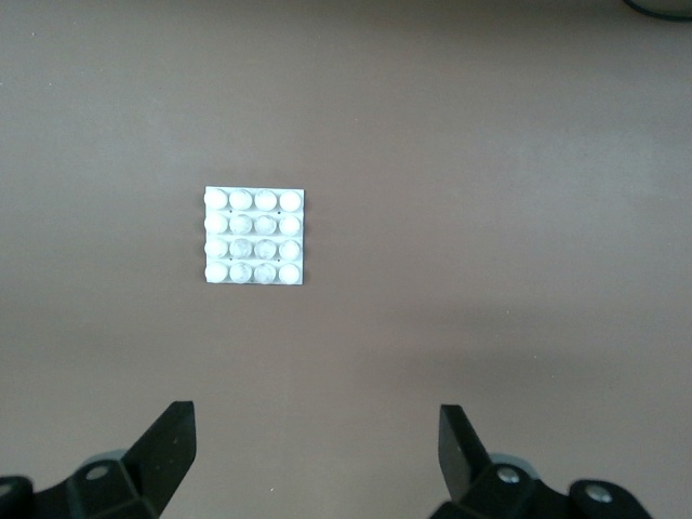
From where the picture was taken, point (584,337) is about 59.4 centimetres away.
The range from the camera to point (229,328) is 57.2 centimetres.
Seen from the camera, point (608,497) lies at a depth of 9.8 centimetres.
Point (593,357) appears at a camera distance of 59.8 centimetres.
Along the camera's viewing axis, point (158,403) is 57.9 centimetres out.
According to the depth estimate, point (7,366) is 56.4 centimetres from the camera.
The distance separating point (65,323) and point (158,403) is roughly 16.5 centimetres.
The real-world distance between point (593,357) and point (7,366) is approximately 81.7 centimetres.
